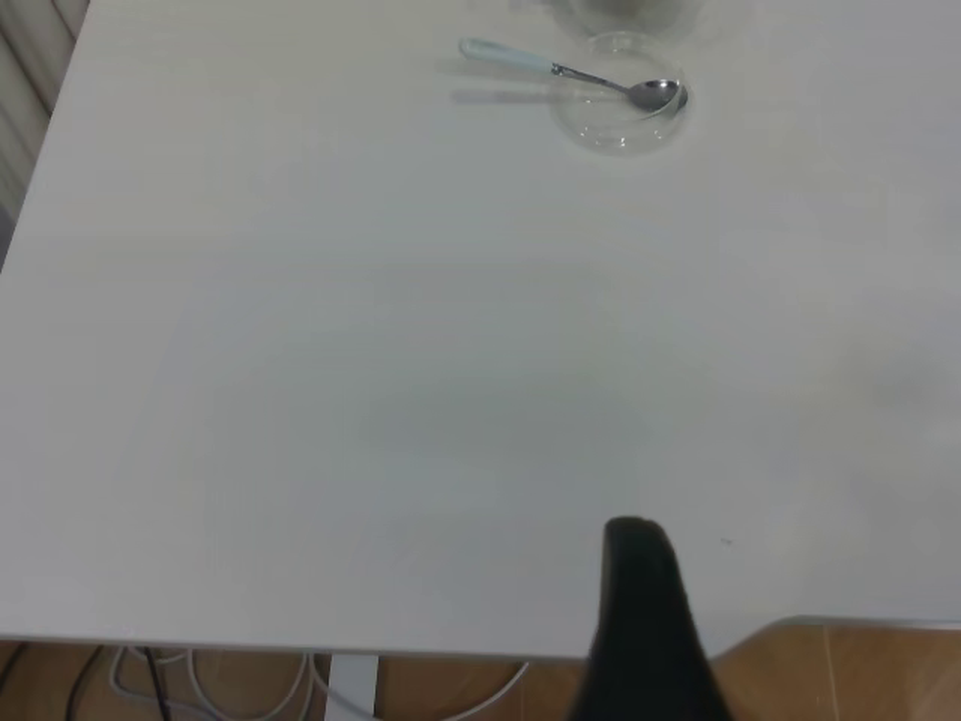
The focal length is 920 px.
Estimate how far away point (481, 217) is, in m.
0.559
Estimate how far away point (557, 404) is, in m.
0.506
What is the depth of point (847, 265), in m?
0.542
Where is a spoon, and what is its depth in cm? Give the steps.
Location: (649, 96)
Endpoints: (463, 54), (686, 102)
Apparent size = √((686 - 463)² + (102 - 54)²) = 228 px
Real size ≈ 14.9 cm
Depth = focal length × real size / apparent size = 920 × 14.9 / 228 = 60.1 cm
